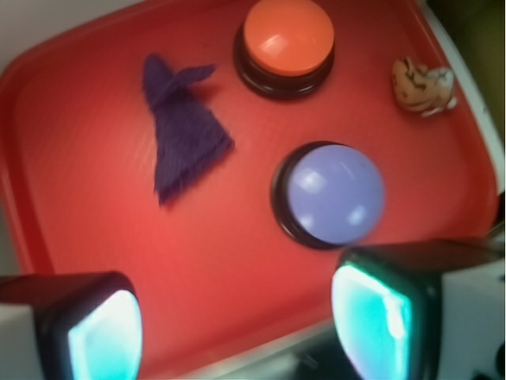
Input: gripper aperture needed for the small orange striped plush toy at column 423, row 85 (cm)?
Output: 5.0 cm
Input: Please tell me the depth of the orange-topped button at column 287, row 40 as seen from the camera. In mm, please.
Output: 190 mm
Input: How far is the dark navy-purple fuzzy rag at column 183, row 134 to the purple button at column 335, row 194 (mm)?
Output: 125 mm
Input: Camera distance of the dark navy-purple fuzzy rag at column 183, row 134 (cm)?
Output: 20.8 cm
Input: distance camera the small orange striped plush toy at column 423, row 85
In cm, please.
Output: 20.2 cm
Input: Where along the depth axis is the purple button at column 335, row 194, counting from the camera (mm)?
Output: 186 mm
